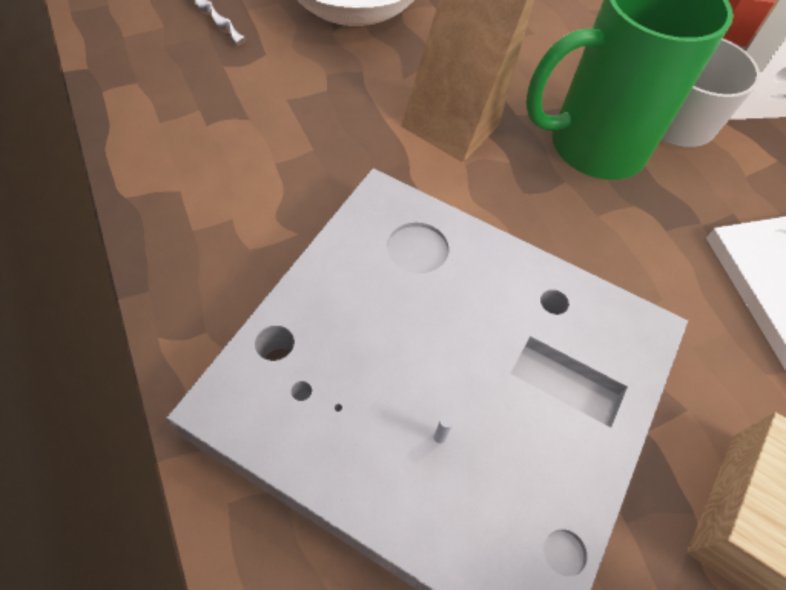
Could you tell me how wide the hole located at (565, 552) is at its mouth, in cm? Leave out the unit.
2
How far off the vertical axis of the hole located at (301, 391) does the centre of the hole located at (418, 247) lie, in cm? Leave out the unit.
11
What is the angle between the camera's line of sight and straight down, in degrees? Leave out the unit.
31
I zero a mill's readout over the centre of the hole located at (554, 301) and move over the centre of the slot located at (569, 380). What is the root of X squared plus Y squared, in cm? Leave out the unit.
5
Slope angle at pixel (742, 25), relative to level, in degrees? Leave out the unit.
90
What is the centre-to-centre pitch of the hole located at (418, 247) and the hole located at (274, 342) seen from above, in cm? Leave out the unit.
10
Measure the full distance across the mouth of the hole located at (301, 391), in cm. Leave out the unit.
1
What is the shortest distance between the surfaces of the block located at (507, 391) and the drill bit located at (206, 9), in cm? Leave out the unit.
18
